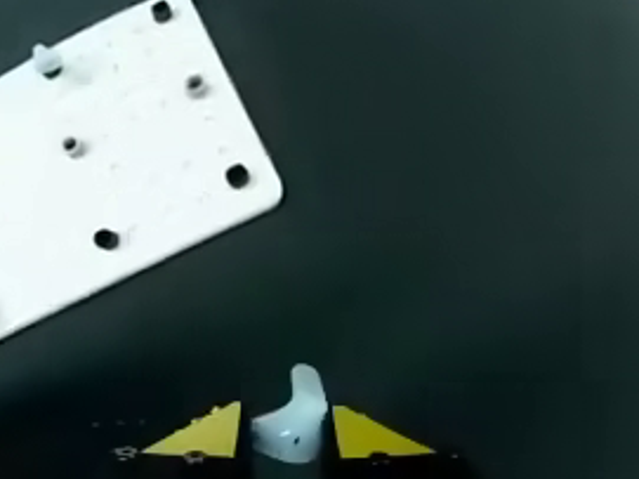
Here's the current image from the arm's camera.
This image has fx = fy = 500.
Prompt: Depth reading at the board at (88, 168)?
Response: The board at (88, 168) has a depth from the camera of 263 millimeters.

Prompt: Estimate the camera's range to the surface at (402, 244).
Response: The surface at (402, 244) sits 276 millimeters from the camera.

Prompt: Does the surface at (560, 322) lie beyond 600 millimeters of the camera?
Response: No

Prompt: I'd like the distance from the camera to the surface at (364, 378).
Response: As far as I can tell, the surface at (364, 378) is 264 millimeters from the camera.

Prompt: Range to the surface at (60, 324)?
Response: The surface at (60, 324) sits 256 millimeters from the camera.

Prompt: What depth would a depth sensor at the camera report for the surface at (602, 102)?
Response: The camera sees the surface at (602, 102) at a depth of 301 millimeters.

Prompt: Tell me how far into the scene the surface at (354, 272) sits, measured from the camera.
Response: Measured from the camera, the surface at (354, 272) is 272 millimeters away.

Prompt: Along the viewing direction, how far away is the surface at (163, 130)?
Response: Seen from the camera, the surface at (163, 130) lies at a depth of 269 millimeters.

